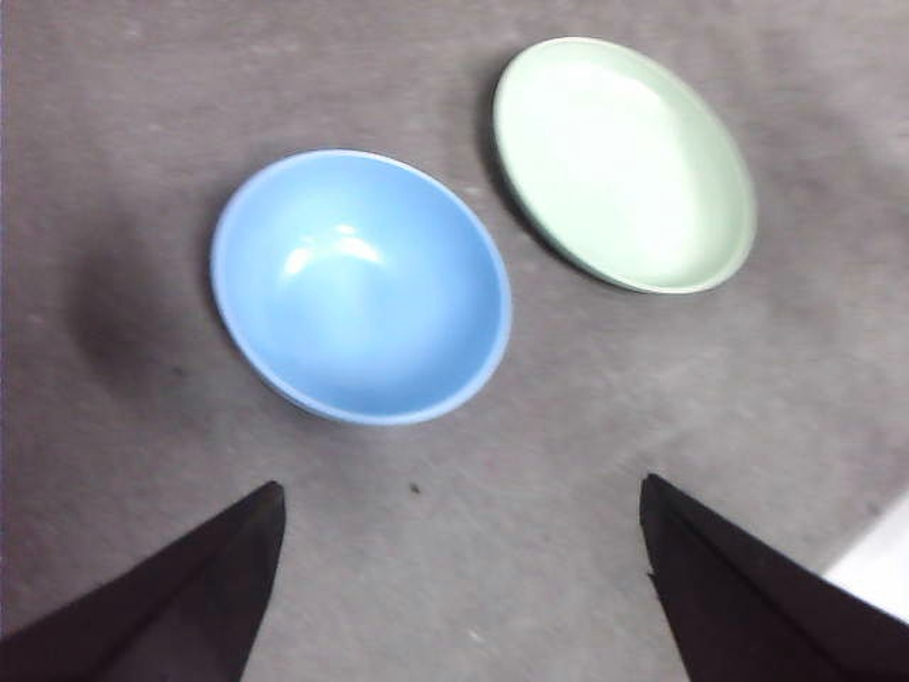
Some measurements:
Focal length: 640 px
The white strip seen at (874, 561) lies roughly 41.4 cm from the fingertips.
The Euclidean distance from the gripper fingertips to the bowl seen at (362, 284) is 23.2 cm.
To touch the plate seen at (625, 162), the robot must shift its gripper 11.5 cm to the right, 2.9 cm up and 37.7 cm forward.
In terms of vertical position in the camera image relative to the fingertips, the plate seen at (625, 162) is further up.
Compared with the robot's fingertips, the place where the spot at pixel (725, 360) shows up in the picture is higher.
